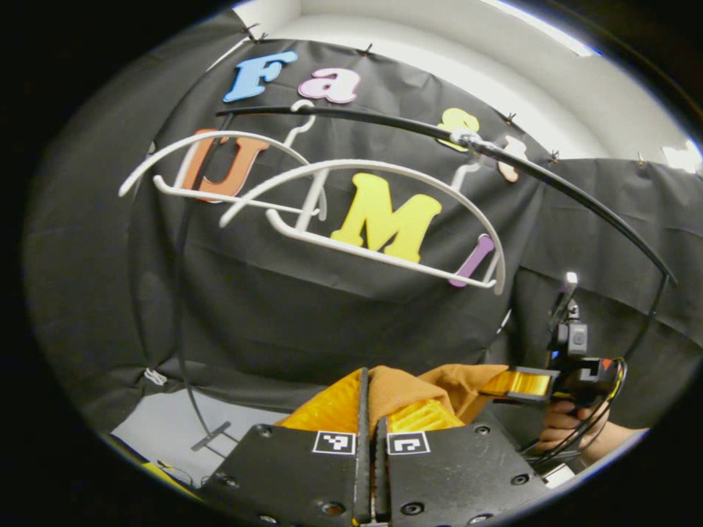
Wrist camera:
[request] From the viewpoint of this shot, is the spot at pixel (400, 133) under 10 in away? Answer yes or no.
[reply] no
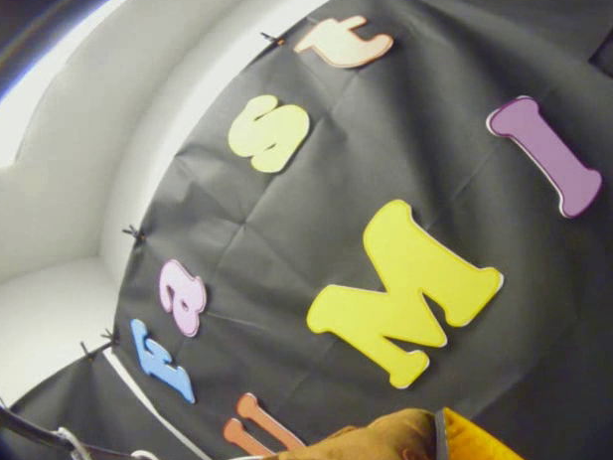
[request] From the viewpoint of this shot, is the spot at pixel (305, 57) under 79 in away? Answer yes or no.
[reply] yes
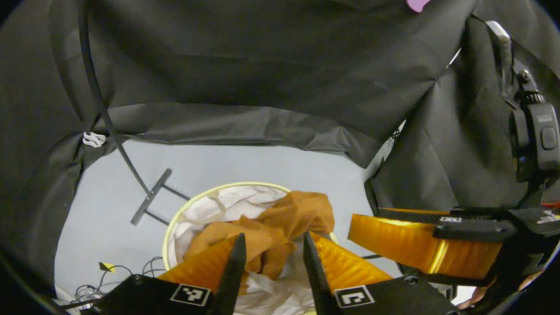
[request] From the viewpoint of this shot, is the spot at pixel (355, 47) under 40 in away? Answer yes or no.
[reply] yes
